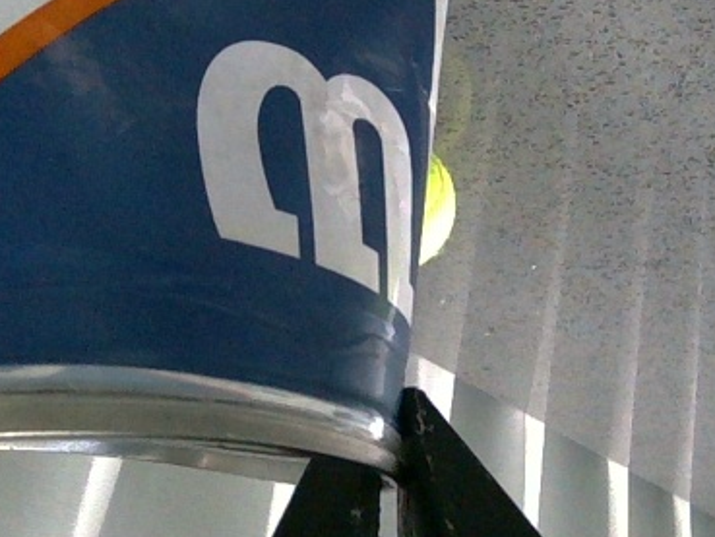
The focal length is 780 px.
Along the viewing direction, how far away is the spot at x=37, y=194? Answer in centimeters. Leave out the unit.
7.1

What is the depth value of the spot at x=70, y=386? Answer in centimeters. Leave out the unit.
6.6

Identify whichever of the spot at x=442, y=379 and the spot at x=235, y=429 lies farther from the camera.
spot at x=442, y=379

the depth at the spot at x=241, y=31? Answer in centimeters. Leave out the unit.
8.6

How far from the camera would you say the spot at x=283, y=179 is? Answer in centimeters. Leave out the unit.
8.3

